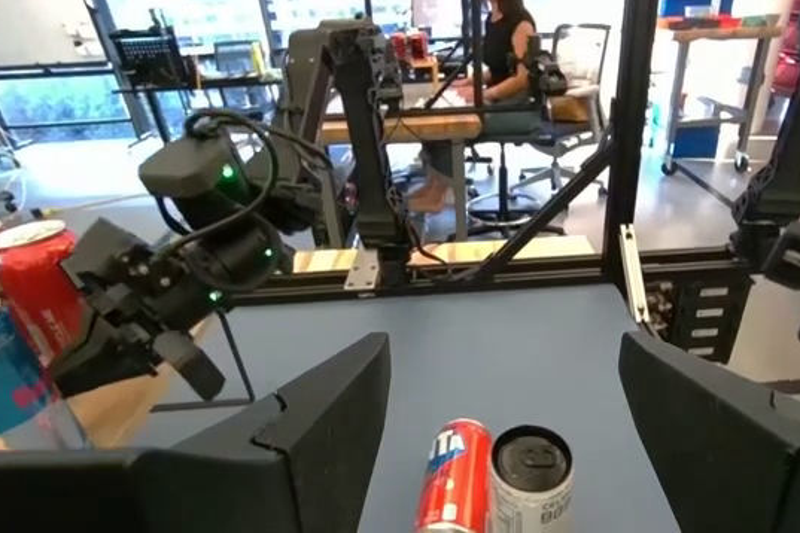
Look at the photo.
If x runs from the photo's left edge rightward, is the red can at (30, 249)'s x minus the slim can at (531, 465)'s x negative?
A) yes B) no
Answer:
A
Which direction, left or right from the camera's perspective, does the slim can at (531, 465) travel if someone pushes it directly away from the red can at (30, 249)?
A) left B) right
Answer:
B
